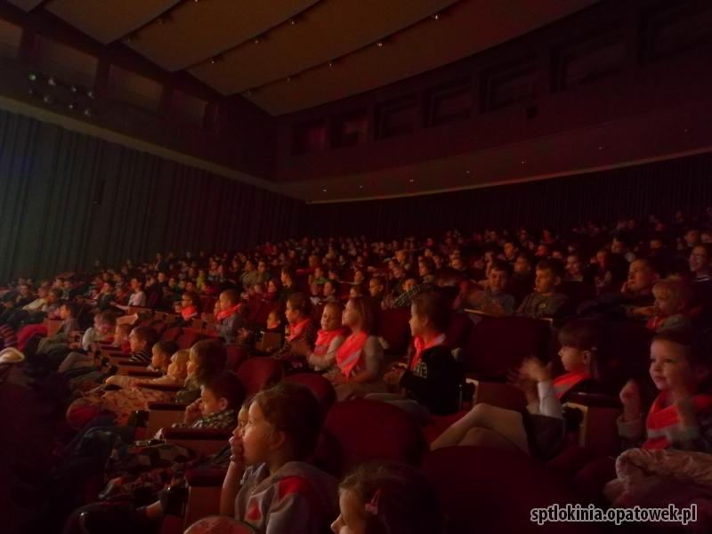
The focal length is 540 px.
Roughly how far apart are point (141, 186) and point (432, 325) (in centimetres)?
851

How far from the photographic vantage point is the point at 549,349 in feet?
7.56

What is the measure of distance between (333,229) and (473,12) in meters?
5.48

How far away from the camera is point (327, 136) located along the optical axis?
359 inches

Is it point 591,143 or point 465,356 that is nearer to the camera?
point 465,356

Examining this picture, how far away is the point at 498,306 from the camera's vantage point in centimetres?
306

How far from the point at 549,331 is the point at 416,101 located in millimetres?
6483

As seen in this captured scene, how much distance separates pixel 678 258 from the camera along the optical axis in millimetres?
3852

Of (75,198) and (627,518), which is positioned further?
(75,198)

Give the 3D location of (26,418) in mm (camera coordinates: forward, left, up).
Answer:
(2891, 1779, -819)

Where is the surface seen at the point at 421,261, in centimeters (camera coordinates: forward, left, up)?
(430, -53, 5)

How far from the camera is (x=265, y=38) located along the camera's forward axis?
24.3ft

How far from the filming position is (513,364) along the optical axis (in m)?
2.19

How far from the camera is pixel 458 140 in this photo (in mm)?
7172

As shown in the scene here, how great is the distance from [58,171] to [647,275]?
8.52 meters

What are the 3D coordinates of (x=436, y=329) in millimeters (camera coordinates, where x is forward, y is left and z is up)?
(1896, -285, -222)

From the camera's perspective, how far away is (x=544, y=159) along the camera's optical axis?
277 inches

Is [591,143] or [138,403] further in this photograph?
[591,143]

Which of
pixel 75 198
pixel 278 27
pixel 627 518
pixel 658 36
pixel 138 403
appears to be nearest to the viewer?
pixel 627 518

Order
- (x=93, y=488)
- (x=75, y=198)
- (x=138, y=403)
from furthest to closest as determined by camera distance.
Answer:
1. (x=75, y=198)
2. (x=138, y=403)
3. (x=93, y=488)

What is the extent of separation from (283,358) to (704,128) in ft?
17.2

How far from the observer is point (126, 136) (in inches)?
316

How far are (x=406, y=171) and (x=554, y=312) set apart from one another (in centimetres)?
577
